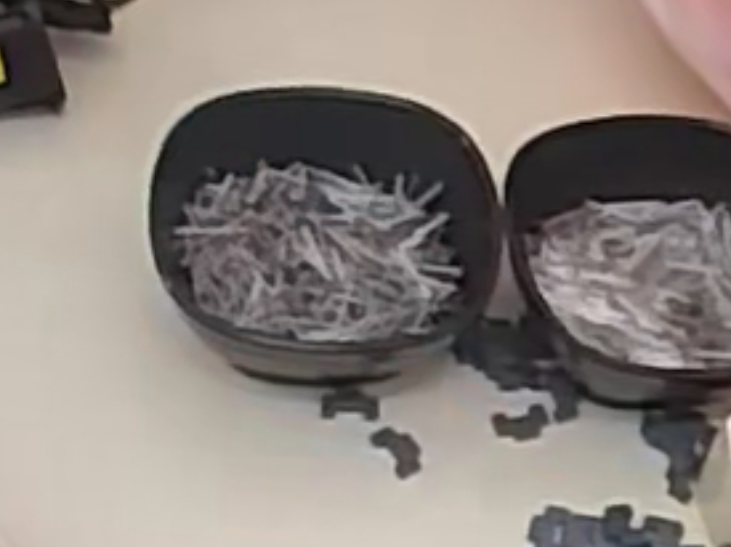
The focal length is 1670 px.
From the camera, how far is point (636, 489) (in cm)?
51.8

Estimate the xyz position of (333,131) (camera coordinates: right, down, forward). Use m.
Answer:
(-0.010, -0.047, 0.561)

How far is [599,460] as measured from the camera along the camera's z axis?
52.4 cm

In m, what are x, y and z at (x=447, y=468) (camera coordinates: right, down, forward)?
(0.026, 0.061, 0.521)

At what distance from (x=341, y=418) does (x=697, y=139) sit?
0.153 meters

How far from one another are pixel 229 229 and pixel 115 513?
9.6 cm

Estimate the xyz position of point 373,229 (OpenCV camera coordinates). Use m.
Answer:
(0.003, -0.014, 0.546)

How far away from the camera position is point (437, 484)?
0.517m

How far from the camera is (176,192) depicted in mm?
544

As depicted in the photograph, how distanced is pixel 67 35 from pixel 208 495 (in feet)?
0.619

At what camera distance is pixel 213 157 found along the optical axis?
552 mm

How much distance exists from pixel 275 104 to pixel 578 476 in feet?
0.517

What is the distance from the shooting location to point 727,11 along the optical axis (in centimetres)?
54.9

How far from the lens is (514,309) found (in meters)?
0.550

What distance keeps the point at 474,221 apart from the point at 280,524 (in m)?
0.119

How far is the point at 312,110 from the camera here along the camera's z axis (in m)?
0.558

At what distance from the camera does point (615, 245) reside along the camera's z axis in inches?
22.10

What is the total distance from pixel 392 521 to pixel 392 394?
45mm
